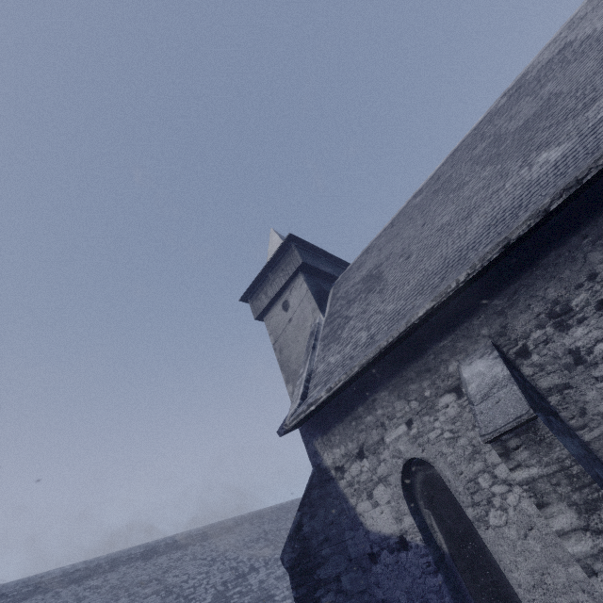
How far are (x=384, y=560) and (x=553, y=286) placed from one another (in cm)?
542

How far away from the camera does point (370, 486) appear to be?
19.3ft

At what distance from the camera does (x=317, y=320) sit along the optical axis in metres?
11.4

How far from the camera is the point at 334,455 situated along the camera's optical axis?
6.67m

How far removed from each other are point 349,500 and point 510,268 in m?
5.38

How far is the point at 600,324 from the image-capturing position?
4.01 m

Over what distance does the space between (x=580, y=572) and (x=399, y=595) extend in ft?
9.26

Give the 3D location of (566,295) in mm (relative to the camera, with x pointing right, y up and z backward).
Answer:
(3807, 88, -4328)

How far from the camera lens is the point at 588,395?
395 cm

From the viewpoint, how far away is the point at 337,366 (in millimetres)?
7531

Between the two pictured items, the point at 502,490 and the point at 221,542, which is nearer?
the point at 502,490

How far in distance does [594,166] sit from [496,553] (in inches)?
216

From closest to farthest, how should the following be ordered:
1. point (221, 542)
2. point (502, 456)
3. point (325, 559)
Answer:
1. point (502, 456)
2. point (325, 559)
3. point (221, 542)

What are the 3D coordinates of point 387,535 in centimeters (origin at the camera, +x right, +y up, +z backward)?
(156, -424, -546)

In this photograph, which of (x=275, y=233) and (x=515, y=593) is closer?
(x=515, y=593)

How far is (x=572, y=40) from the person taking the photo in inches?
305

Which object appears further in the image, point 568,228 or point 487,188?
point 487,188

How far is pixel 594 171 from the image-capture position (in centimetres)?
399

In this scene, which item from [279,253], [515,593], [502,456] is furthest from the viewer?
[279,253]

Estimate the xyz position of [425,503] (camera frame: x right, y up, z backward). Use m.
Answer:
(2.22, -3.62, -5.41)

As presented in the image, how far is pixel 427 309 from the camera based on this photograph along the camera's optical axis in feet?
17.0

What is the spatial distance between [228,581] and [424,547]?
59.0 feet

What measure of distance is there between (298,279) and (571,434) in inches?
405
